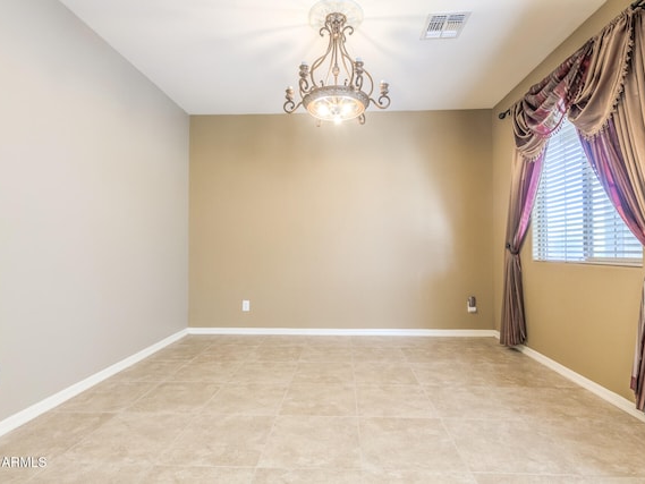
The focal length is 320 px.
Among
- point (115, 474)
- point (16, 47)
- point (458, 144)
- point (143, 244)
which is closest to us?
point (115, 474)

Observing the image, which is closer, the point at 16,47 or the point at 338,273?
the point at 16,47

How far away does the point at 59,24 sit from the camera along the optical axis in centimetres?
219

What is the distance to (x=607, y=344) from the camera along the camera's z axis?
2149 mm

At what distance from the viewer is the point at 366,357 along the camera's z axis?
120 inches

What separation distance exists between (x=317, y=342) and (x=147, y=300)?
1766mm

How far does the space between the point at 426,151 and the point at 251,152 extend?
6.92 feet

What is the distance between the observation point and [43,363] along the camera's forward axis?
6.80 feet

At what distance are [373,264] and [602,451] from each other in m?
2.49

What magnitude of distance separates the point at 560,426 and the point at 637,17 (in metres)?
2.40

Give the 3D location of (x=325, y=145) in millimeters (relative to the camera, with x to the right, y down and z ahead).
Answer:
(45, -1158, 3867)

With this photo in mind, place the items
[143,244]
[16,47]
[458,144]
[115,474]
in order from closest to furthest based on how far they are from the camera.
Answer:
[115,474] → [16,47] → [143,244] → [458,144]

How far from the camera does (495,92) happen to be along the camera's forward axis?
3323mm

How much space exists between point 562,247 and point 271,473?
2697mm

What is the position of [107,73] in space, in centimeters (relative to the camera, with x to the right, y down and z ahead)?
(-173, -136, 263)

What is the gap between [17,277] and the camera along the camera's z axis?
6.26 ft

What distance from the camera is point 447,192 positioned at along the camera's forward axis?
3.78 meters

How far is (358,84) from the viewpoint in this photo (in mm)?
2058

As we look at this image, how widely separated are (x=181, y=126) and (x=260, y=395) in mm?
3128

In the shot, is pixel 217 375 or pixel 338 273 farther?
pixel 338 273

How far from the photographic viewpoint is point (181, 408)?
2105 millimetres

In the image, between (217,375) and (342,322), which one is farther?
(342,322)

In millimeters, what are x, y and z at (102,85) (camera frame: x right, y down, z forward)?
(-1734, -1236, 2578)
